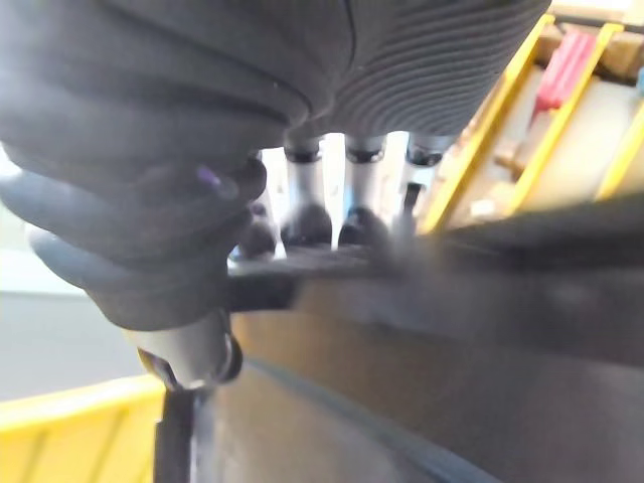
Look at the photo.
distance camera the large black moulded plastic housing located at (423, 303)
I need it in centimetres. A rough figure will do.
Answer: 7 cm.
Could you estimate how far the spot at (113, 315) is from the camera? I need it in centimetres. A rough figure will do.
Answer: 6 cm.
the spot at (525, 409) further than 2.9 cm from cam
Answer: Yep.
